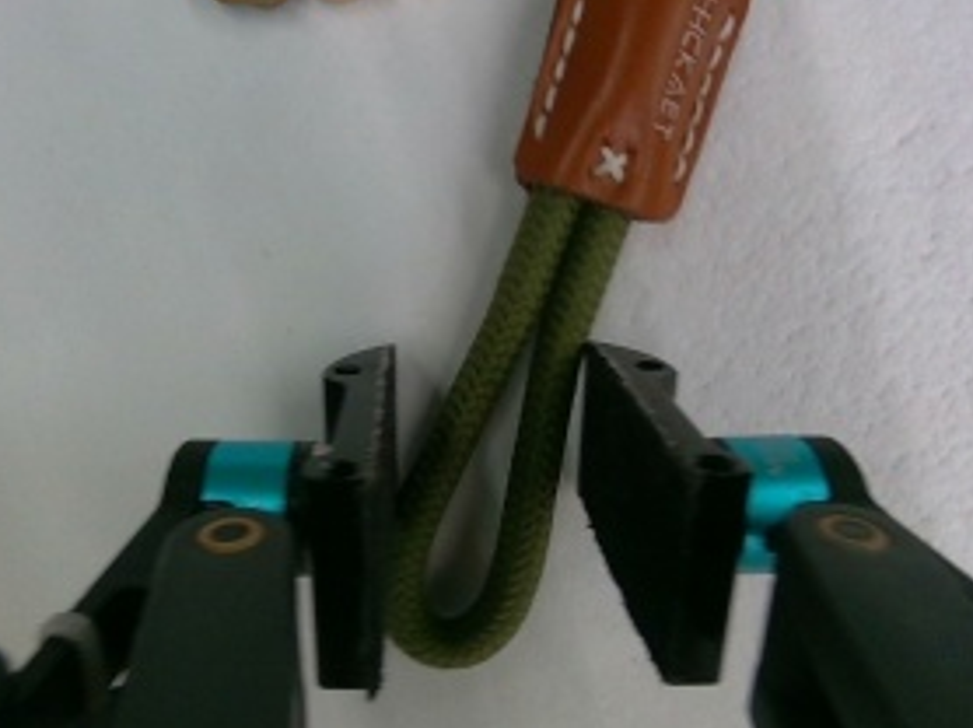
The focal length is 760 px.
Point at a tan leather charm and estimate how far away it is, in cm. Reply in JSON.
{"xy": [645, 22], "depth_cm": 9.5}
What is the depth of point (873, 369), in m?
0.112
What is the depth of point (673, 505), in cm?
7.1
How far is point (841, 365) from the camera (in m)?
0.112
